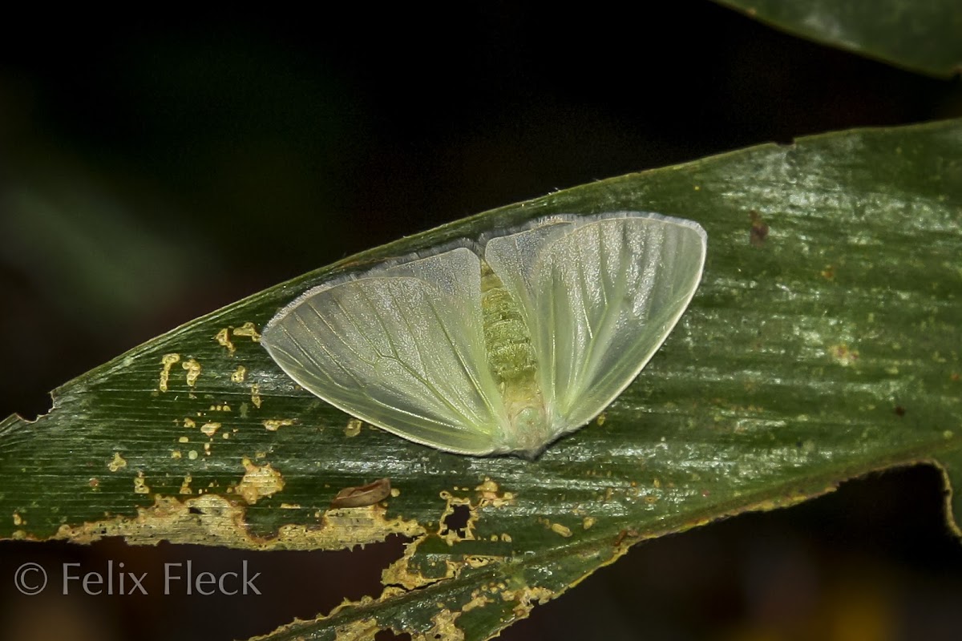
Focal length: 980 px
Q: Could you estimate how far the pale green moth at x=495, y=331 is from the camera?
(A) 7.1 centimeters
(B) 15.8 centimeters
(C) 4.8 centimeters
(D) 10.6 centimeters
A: A
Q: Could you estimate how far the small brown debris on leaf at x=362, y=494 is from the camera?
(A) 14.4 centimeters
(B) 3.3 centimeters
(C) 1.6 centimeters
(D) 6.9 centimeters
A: D
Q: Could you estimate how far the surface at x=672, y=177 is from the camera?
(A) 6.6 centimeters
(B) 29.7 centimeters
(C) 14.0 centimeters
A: A
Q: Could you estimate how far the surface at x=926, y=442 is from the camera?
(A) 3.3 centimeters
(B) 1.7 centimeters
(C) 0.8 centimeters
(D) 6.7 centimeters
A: D
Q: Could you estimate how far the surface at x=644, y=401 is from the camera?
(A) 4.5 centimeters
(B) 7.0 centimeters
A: B
